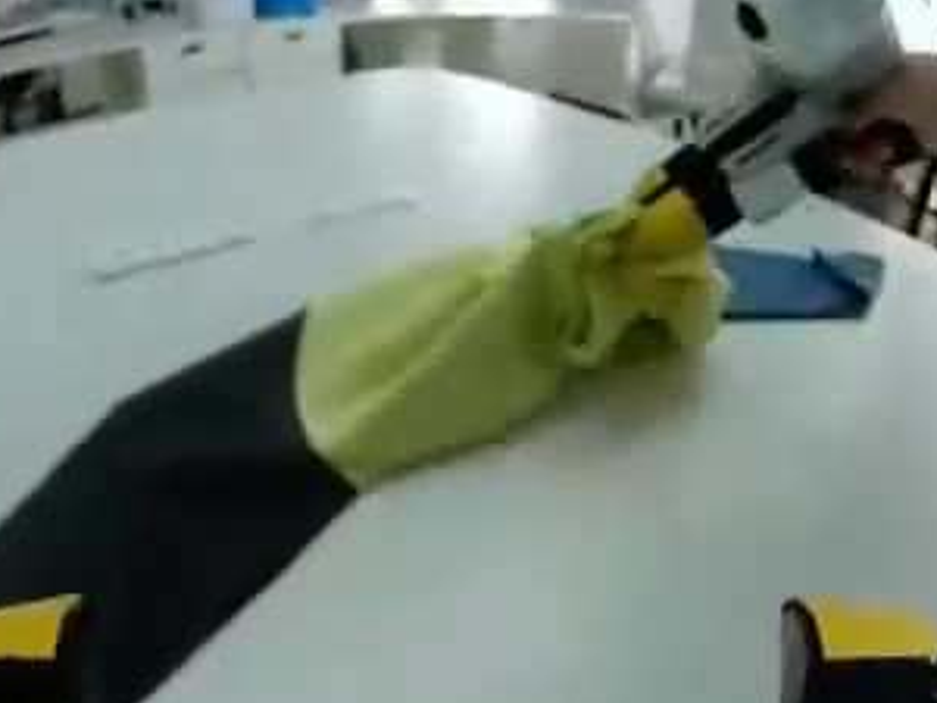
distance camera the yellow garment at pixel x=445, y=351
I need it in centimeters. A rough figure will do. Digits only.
34
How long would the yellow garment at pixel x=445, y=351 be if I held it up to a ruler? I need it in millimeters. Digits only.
227
